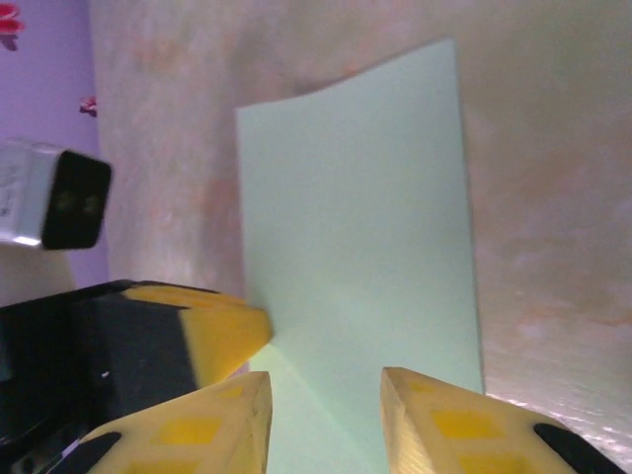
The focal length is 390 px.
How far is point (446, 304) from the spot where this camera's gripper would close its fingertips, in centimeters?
6.1

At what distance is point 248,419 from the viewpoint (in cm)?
7.1

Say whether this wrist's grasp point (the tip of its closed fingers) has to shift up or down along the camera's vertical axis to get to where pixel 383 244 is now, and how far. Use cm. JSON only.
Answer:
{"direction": "up", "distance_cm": 3.4}

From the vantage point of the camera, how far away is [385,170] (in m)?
0.151

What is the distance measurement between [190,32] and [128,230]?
0.891 ft

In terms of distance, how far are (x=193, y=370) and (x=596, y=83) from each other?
0.157m

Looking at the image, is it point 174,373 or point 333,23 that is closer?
point 174,373

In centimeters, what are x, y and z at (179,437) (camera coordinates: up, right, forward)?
(-3.7, -2.6, 7.1)

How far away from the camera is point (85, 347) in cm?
15.3

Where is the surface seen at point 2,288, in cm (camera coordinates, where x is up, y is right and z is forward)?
(-2.0, -12.5, 15.0)

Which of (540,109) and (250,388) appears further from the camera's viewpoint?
(540,109)

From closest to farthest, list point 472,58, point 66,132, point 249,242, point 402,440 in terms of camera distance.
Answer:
point 402,440 → point 472,58 → point 249,242 → point 66,132

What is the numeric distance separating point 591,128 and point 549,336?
57mm

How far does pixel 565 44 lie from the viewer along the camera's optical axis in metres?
0.101

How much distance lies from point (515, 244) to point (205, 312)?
4.49 inches

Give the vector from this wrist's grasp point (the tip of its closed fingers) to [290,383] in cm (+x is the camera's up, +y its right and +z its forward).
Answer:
(-4.5, -1.7, 12.0)

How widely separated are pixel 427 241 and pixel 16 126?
0.701m

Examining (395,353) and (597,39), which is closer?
(597,39)

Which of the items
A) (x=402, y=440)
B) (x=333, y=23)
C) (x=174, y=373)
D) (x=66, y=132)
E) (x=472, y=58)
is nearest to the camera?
(x=402, y=440)

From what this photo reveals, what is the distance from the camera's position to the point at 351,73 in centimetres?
16.3

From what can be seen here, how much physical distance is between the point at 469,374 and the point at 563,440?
72mm

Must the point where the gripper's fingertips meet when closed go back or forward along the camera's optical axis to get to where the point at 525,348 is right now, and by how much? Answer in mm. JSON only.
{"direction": "forward", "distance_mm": 21}

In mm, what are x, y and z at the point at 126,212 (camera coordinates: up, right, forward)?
(31, -239, 477)

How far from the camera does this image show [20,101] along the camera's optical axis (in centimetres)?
59.2

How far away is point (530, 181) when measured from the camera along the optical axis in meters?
0.110

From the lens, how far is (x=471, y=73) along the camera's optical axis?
0.122 meters

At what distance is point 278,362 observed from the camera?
22.1 centimetres
